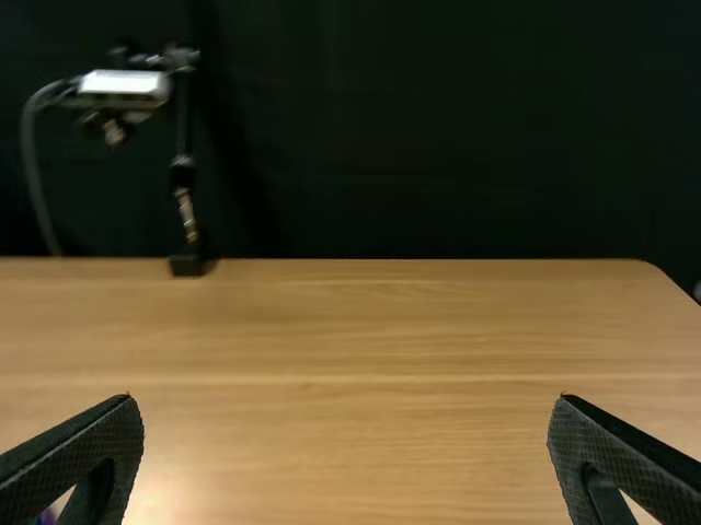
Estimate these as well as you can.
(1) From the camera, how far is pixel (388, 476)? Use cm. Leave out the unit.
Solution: 36.4
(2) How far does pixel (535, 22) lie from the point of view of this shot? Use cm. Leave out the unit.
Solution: 56.2
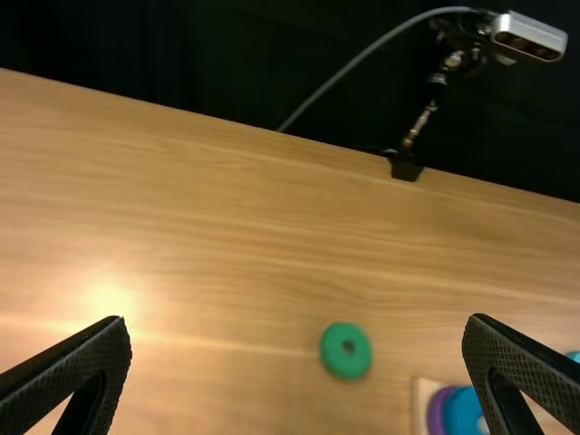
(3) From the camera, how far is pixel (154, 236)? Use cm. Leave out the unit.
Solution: 40.9
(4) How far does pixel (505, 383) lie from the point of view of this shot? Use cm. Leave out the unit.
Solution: 6.6
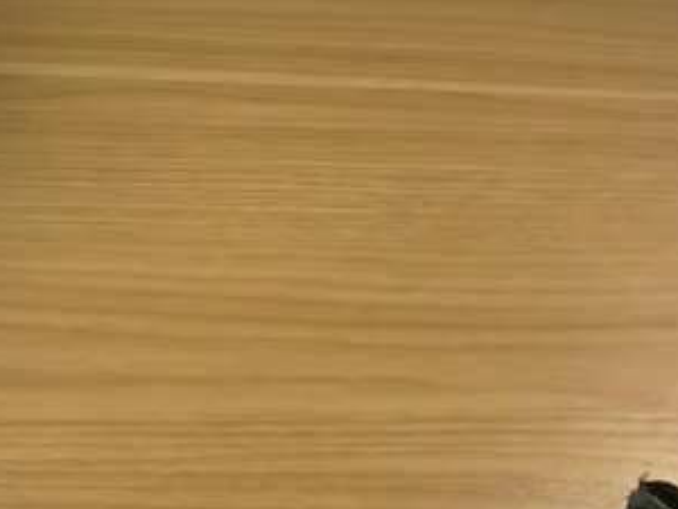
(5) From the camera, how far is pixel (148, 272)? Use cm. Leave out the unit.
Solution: 30.5
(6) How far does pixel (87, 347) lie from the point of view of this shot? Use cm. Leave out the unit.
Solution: 27.6
